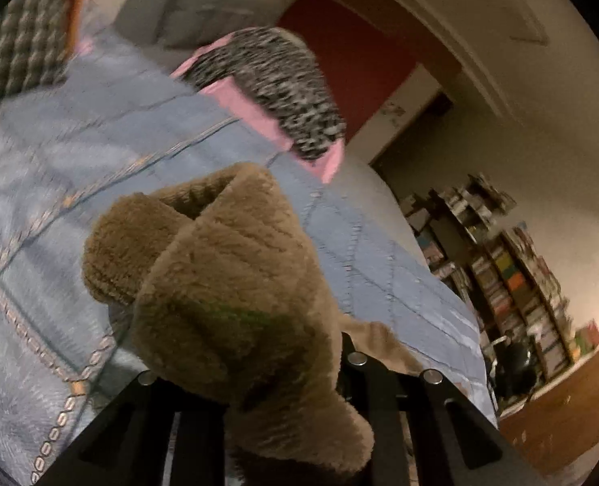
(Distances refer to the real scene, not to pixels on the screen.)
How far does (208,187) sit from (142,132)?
1.214 ft

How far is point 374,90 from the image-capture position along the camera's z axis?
2833 mm

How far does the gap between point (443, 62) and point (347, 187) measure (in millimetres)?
3125

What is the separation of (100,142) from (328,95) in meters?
0.995

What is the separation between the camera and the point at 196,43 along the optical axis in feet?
3.034

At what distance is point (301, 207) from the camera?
0.509 metres

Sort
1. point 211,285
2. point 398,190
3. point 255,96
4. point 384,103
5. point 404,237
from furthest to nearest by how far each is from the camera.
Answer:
point 398,190
point 384,103
point 404,237
point 255,96
point 211,285

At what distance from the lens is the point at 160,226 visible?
0.210ft

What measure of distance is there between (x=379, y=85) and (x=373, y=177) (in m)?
1.580

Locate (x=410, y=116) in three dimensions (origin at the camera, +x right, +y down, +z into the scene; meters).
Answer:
(1.788, -2.017, 3.341)

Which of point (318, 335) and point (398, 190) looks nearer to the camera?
point (318, 335)

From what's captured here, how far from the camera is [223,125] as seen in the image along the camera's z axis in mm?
482

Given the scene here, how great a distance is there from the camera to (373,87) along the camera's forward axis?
2.812 m

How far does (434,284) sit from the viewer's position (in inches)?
29.26

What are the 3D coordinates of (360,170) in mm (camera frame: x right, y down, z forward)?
(583, -687, 2238)

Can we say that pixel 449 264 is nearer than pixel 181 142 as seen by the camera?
No

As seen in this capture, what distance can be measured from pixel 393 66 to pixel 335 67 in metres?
0.811

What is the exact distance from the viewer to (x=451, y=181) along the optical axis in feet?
10.697

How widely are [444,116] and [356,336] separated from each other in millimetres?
5552

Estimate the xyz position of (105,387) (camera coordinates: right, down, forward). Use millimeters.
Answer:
(-143, 108, 119)

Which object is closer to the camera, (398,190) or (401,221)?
(401,221)

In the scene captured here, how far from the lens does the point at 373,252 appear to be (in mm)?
595

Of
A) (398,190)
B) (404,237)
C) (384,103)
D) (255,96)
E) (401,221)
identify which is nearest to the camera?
(255,96)
